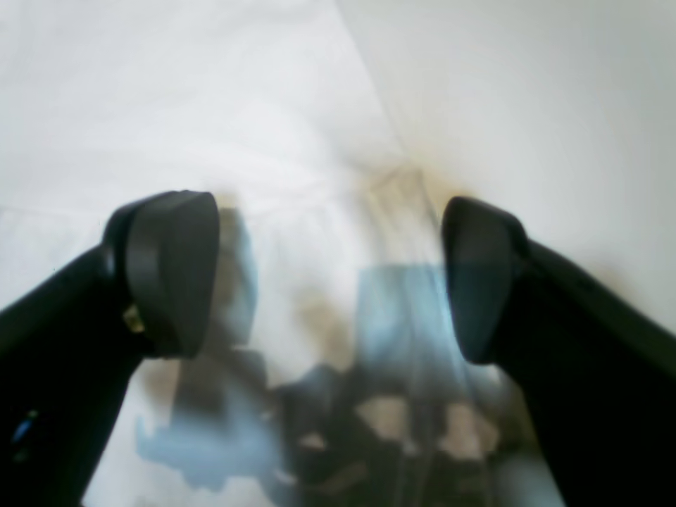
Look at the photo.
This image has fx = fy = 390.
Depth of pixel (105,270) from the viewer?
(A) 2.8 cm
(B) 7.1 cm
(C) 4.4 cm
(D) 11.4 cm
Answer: B
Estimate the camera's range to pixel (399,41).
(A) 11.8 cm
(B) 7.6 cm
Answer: A
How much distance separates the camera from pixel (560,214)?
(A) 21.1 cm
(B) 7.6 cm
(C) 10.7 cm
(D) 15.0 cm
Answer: C
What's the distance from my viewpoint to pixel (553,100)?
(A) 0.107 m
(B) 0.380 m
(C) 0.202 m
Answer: A
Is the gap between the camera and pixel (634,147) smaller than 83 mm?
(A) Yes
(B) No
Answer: B
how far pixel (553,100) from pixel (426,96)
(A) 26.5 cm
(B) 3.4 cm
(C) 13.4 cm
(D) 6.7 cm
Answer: B
